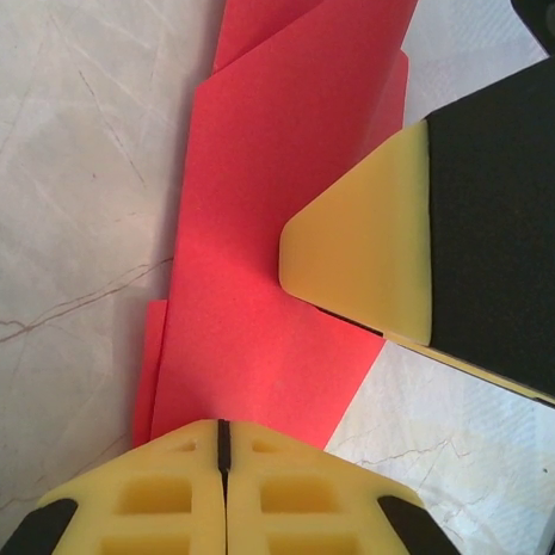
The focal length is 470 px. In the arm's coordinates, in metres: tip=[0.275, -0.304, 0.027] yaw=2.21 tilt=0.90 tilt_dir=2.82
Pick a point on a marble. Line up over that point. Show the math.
Marble: at (17, 110)
Going straight down, the gripper lands at: (187, 434)
Offset right in the image ~ -0.037 m
Offset up in the image ~ 0.061 m
Image right, in the arm's axes = (cos(yaw), sin(yaw)) = (cos(2.21), sin(2.21)) = (-0.597, 0.803)
Image up, in the arm's axes = (-sin(yaw), cos(yaw)) = (-0.803, -0.597)
Move = offset right * image right + offset up * image up = -0.037 * (-0.597, 0.803) + 0.061 * (-0.803, -0.597) = (-0.027, -0.066) m
Goal = tip + move = (0.275, -0.304) + (-0.027, -0.066) = (0.248, -0.370) m
Distance to move = sqrt((-0.027)**2 + (-0.066)**2) = 0.071 m
Lined up before moving (within 0.02 m)? 0.071 >= 0.02, so no
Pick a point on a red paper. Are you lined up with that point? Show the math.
Red paper: at (279, 125)
Going straight down, the gripper lands at: (187, 434)
Offset right in the image ~ 0.022 m
Offset up in the image ~ 0.070 m
Image right, in the arm's axes = (cos(yaw), sin(yaw)) = (cos(2.21), sin(2.21)) = (-0.597, 0.803)
Image up, in the arm's axes = (-sin(yaw), cos(yaw)) = (-0.803, -0.597)
Move = offset right * image right + offset up * image up = 0.022 * (-0.597, 0.803) + 0.070 * (-0.803, -0.597) = (-0.069, -0.024) m
Goal = tip + move = (0.275, -0.304) + (-0.069, -0.024) = (0.206, -0.328) m
Distance to move = sqrt((-0.069)**2 + (-0.024)**2) = 0.073 m
Lined up (within 0.02 m)? 0.073 >= 0.02, so no
